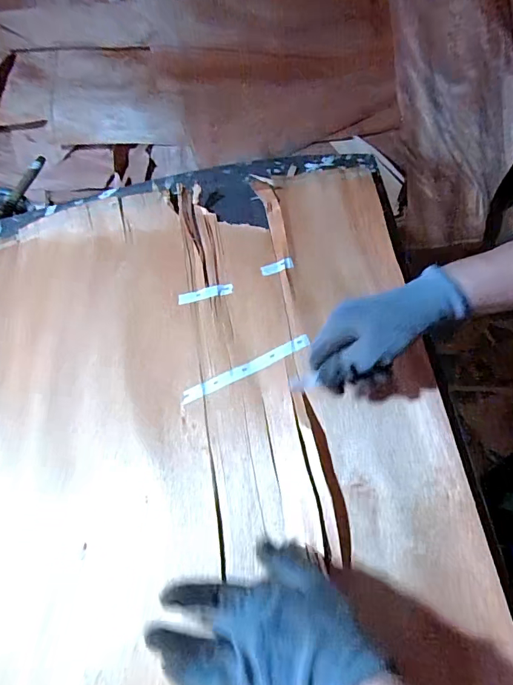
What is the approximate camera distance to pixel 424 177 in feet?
4.246

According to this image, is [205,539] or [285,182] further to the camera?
[285,182]

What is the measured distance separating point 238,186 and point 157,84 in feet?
2.659

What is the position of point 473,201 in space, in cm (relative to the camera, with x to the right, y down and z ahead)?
(70.3, -45.3, 136.2)

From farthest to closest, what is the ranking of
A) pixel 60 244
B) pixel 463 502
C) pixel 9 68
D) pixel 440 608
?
pixel 9 68
pixel 60 244
pixel 463 502
pixel 440 608

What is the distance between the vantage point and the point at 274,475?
40.0 centimetres

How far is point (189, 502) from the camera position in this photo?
0.394m

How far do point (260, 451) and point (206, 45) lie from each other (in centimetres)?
119.9

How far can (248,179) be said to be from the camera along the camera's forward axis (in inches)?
22.11

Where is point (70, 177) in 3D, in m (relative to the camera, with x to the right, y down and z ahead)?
(-0.537, -0.476, 1.262)

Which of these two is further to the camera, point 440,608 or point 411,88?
point 411,88

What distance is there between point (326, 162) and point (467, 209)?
3.342 ft

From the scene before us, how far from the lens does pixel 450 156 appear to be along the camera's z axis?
1263mm

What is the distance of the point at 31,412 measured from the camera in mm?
451

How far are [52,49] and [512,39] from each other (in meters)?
1.281

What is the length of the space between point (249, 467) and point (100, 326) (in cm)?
22.9

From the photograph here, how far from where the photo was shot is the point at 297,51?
1227 mm

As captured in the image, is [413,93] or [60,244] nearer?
[60,244]

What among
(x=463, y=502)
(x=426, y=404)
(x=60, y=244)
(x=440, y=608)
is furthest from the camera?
(x=60, y=244)

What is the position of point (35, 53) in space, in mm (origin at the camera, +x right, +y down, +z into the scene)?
(-573, -749, 1148)

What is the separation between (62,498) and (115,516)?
59mm

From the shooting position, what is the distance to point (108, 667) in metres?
0.345

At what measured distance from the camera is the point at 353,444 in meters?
0.414
